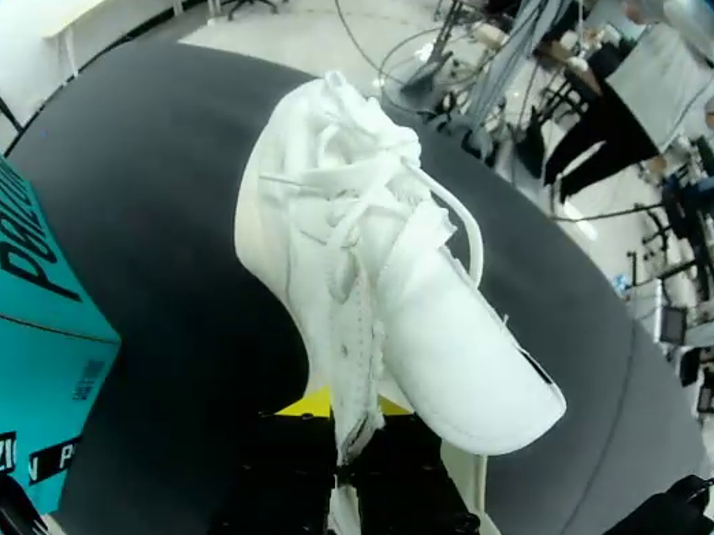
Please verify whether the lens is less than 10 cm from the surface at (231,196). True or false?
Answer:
False
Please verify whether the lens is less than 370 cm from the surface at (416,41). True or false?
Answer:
True
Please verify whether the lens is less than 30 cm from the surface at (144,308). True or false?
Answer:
True
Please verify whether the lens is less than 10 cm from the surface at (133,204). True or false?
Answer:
False
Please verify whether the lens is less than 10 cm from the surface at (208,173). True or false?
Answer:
False
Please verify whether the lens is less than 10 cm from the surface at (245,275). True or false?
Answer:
False
